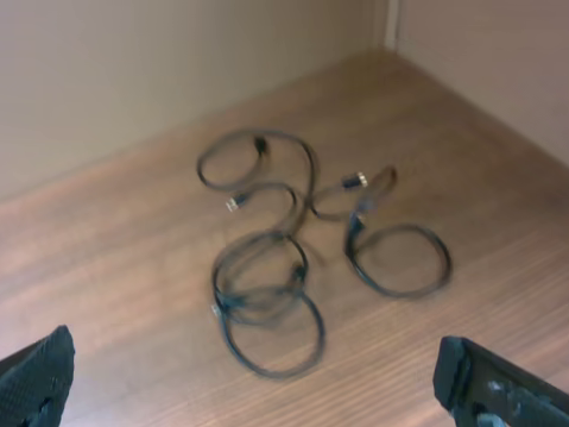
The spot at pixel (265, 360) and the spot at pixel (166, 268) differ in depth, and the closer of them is the spot at pixel (265, 360).
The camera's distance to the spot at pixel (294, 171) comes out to 650 millimeters.
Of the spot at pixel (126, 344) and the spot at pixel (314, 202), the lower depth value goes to the spot at pixel (126, 344).
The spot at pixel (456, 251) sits 519 millimeters from the camera.
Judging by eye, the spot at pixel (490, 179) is 589 millimeters from the camera.
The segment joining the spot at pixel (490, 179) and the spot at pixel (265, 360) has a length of 419 millimeters.
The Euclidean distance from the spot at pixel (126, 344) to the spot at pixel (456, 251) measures 449 millimeters.
